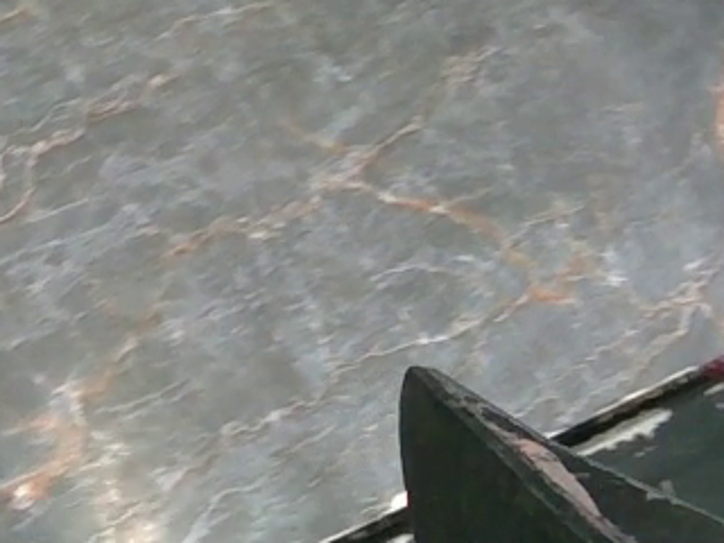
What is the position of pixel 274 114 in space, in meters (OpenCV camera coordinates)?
(-0.028, -0.048, 0.300)

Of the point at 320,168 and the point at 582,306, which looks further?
the point at 582,306

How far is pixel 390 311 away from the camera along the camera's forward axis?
301 mm

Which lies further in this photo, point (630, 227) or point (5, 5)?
point (630, 227)

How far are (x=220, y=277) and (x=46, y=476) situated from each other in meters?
0.075

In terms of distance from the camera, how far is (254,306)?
280 millimetres

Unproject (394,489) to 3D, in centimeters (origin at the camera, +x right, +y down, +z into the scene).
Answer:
(0.8, 6.2, 28.6)

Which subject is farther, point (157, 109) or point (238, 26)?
point (238, 26)

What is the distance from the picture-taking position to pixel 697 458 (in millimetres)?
340

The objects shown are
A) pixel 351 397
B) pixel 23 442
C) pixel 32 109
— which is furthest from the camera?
pixel 351 397

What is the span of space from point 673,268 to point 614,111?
0.189 feet

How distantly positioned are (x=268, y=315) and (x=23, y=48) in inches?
4.09

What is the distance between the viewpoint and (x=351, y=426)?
285 mm

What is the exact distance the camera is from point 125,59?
0.924 ft

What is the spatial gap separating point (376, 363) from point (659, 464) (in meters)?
0.102

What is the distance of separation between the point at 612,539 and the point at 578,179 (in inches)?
10.58

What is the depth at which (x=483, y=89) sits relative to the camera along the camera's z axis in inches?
13.40

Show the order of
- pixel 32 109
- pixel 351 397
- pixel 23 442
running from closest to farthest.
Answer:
1. pixel 23 442
2. pixel 32 109
3. pixel 351 397

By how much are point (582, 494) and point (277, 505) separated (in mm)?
178

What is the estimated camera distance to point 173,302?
0.269m

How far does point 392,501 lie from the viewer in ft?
0.936

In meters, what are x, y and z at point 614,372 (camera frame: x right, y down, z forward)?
(0.077, 0.032, 0.334)

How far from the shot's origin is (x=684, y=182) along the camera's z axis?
37.1 cm
